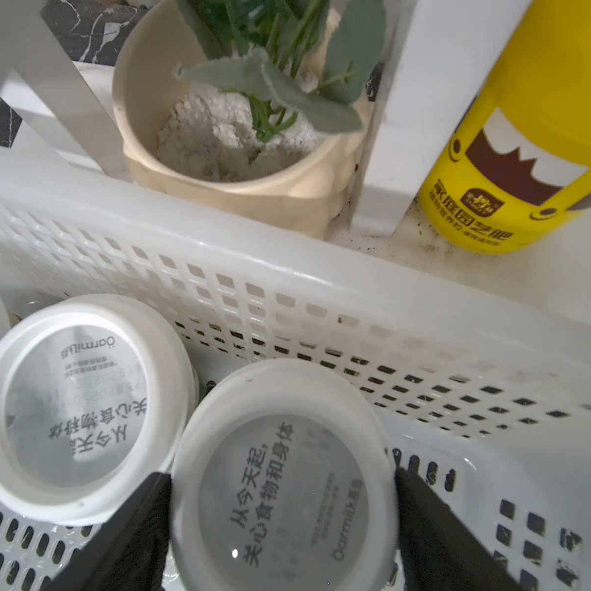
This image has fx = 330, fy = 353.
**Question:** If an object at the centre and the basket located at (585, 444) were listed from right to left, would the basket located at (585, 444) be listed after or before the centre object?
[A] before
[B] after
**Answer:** A

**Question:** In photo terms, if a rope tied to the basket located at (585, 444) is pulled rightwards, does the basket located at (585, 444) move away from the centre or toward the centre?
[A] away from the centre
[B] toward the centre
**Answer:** A

